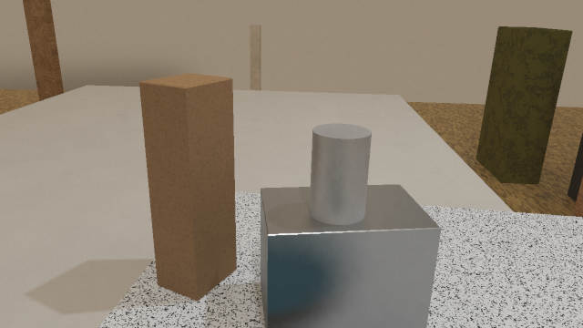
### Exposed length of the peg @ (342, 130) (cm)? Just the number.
5.3

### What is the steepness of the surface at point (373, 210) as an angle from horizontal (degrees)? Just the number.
0

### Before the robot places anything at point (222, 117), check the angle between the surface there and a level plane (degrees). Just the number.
90

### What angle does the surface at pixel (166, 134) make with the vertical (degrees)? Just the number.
0

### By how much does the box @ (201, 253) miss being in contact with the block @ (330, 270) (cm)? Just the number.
2.5

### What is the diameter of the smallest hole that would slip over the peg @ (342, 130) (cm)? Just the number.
3.5

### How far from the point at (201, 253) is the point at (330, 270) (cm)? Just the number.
9.8

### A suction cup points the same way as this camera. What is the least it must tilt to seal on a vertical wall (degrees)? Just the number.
19

